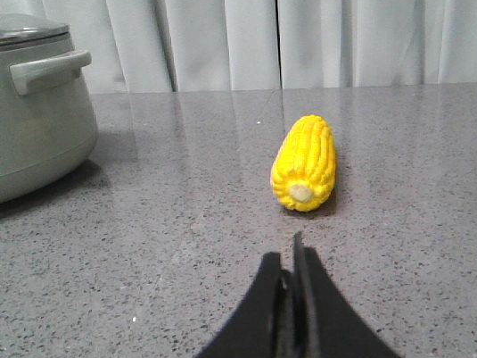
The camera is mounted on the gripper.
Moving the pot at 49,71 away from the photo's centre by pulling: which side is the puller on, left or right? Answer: left
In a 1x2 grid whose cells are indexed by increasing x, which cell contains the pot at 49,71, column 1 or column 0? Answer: column 0
